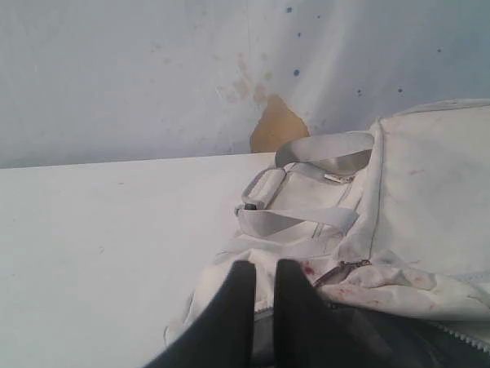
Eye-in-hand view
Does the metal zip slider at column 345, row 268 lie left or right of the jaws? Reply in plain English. To bring the tool in line with the metal zip slider at column 345, row 268, nudge it right.
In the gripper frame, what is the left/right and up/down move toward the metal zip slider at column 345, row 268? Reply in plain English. To line the gripper up with the metal zip slider at column 345, row 268 in its own frame, it should move 6.3cm right and 9.8cm down.
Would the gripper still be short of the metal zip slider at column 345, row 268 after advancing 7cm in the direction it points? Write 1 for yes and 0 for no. 1
